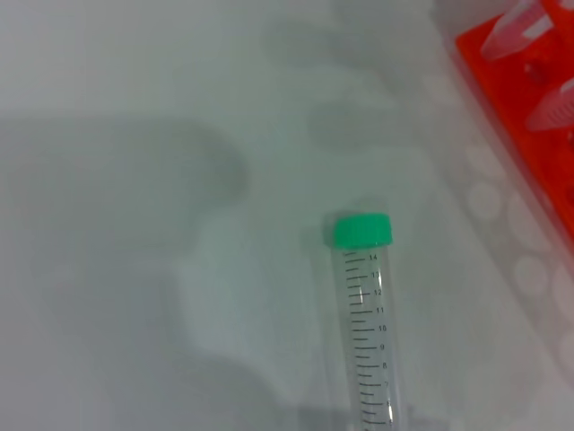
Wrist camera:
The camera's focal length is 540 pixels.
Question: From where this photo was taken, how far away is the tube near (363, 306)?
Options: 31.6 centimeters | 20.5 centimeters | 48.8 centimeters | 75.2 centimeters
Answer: 20.5 centimeters

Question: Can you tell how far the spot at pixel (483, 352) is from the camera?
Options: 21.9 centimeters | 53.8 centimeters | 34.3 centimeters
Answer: 21.9 centimeters

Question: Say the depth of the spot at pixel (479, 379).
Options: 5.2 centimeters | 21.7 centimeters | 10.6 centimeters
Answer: 21.7 centimeters

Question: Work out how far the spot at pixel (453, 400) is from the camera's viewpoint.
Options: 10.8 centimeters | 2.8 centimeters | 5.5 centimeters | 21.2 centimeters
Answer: 21.2 centimeters

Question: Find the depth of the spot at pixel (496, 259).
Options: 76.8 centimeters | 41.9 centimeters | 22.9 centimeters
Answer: 22.9 centimeters

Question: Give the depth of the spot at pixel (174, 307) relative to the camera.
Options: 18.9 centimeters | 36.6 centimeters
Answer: 18.9 centimeters

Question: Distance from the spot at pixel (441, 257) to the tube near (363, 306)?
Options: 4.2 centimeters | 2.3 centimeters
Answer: 4.2 centimeters

